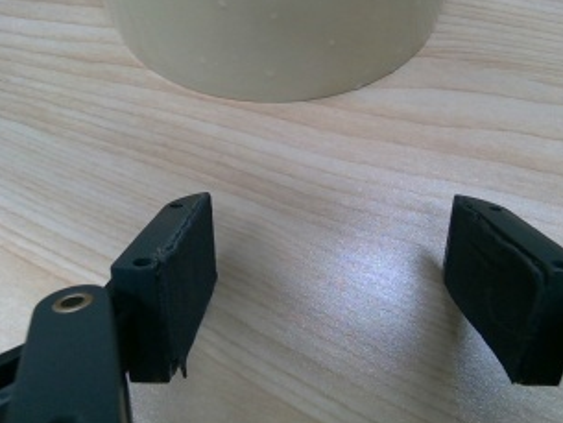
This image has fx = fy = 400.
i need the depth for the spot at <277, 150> It's 12.6 centimeters away.
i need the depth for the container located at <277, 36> It's 11.3 centimeters away.
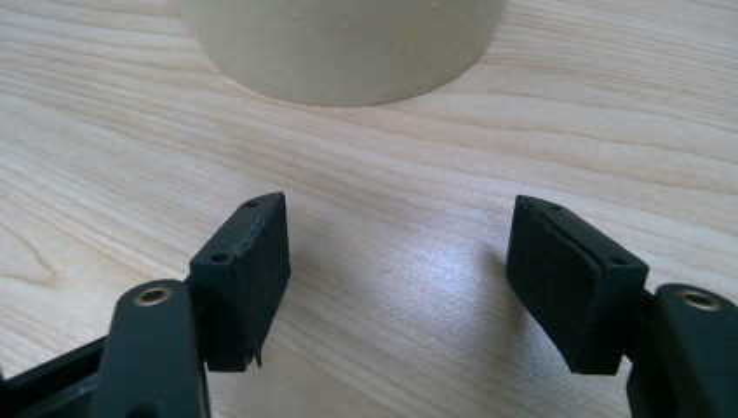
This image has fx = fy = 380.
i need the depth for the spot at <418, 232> It's 11.2 centimeters away.
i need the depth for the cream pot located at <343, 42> It's 11.3 centimeters away.
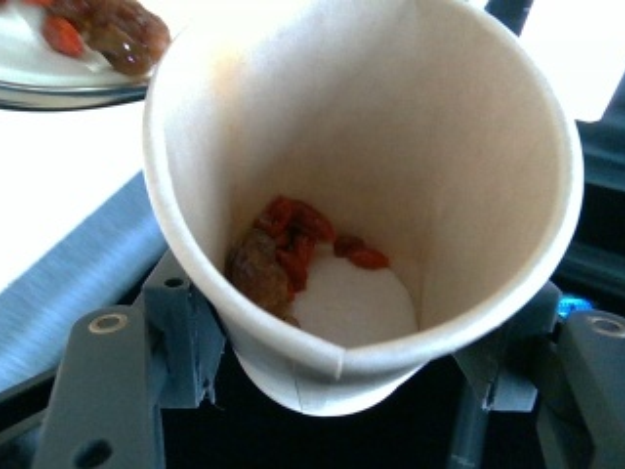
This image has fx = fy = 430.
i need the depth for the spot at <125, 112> It's 26.9 centimeters away.
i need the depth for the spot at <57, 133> It's 22.8 centimeters away.
